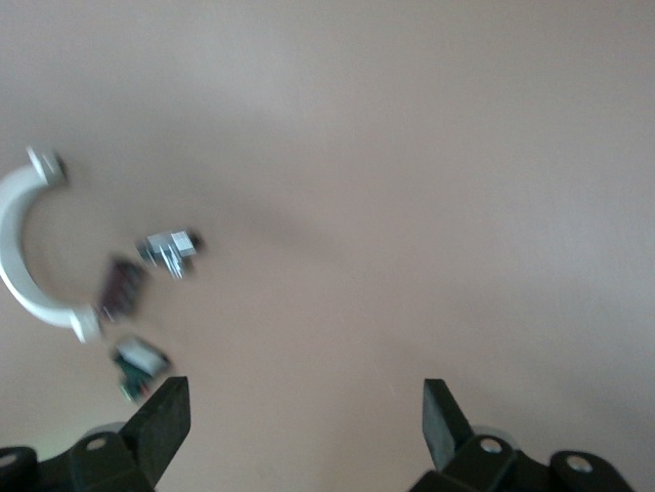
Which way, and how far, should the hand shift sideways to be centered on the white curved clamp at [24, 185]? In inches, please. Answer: Left 12.6 in.
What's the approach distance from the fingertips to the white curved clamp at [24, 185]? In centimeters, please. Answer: 26.9 cm.
